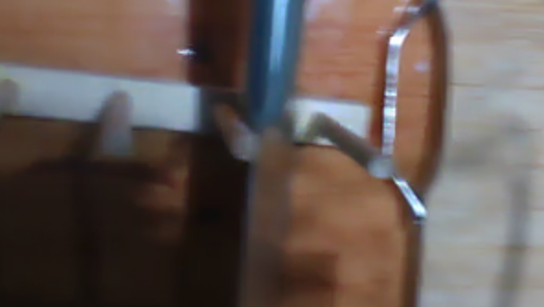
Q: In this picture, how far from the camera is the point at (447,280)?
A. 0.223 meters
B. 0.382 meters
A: B
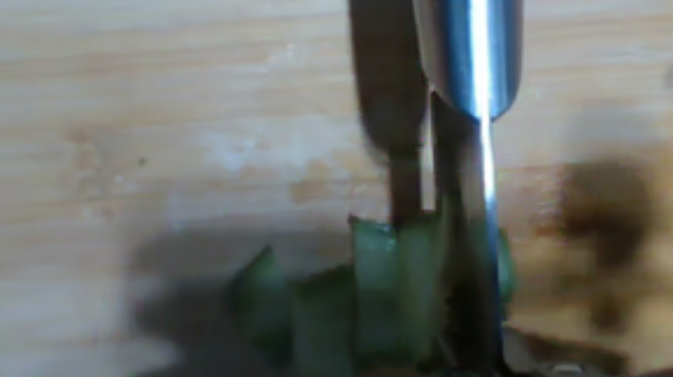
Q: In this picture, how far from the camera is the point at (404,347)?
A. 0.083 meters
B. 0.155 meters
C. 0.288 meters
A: C
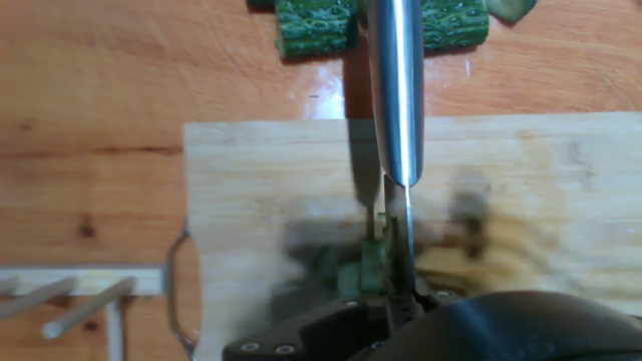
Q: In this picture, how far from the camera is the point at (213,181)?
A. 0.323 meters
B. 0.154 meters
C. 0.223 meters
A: A
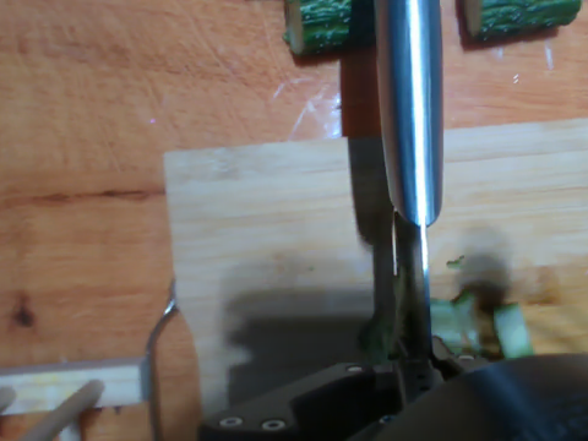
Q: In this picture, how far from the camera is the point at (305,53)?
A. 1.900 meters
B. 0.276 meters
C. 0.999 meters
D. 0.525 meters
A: B
